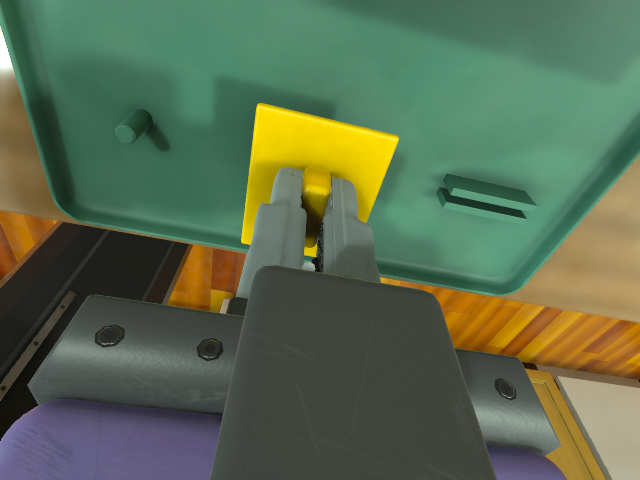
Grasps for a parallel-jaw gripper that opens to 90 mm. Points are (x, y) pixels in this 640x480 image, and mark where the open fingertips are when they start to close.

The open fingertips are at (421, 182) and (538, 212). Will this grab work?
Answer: Yes

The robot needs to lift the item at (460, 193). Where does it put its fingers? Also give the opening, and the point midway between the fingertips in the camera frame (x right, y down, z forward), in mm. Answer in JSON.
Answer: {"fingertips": [[467, 220], [500, 167]], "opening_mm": 37, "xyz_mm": [94, -26, 205]}

